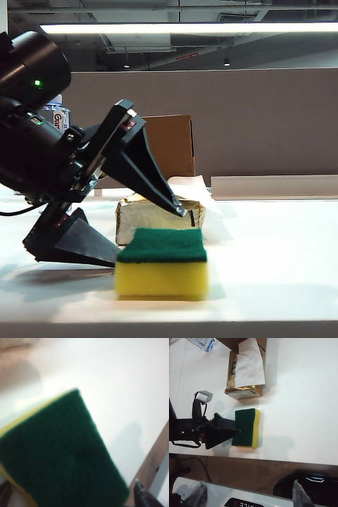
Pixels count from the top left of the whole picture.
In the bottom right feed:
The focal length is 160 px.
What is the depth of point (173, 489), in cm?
59.5
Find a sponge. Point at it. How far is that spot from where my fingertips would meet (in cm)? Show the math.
Where the fingertips would meet: pixel (250, 484), depth ≈ 9.6 cm
Sponge: pixel (246, 428), depth ≈ 42.8 cm
Forward = object depth − fingertip depth = 42.8 − 9.6 = 33.2 cm
Right of the fingertips ≈ -4.3 cm
Down from the fingertips ≈ -2.1 cm
Total distance = √(forward² + right² + down²) = √(33.2² + (-4.3)² + (-2.1)²) = 33.5 cm
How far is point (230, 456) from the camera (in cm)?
47.8
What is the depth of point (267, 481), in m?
1.253
